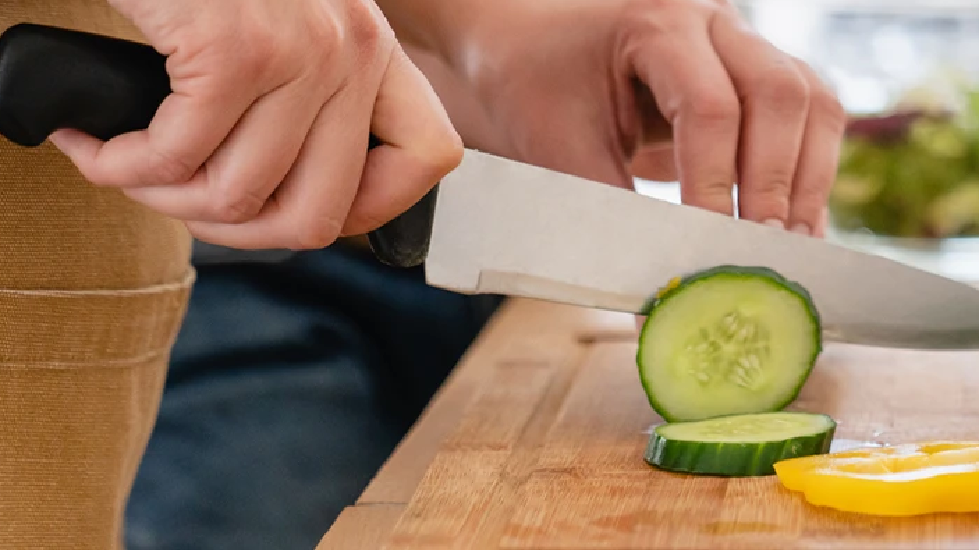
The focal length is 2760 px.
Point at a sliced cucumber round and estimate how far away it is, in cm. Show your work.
Location: (738, 442)
Edge pixels: (642, 454), (834, 430)
Apparent size = sqrt((834 - 642)**2 + (454 - 430)**2) = 193 px
Physical size ~ 5.6 cm
Depth = focal length * physical size / apparent size = 2760 * 5.6 / 193 = 80.1 cm
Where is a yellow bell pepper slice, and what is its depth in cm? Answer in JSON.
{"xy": [923, 476], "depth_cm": 76.1}
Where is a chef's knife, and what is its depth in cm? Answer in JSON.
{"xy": [531, 217], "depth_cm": 82.7}
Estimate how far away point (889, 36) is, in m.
1.078
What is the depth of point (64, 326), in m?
0.792
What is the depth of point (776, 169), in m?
0.866
